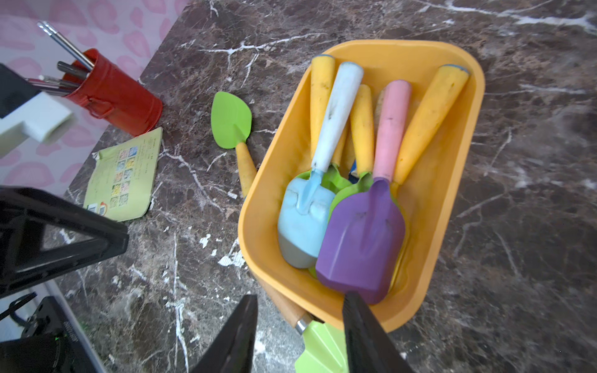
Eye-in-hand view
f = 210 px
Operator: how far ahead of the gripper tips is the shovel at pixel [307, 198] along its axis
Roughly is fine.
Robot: About 5 inches.
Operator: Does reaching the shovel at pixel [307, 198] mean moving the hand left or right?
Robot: Right.
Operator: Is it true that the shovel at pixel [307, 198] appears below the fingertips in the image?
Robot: No.
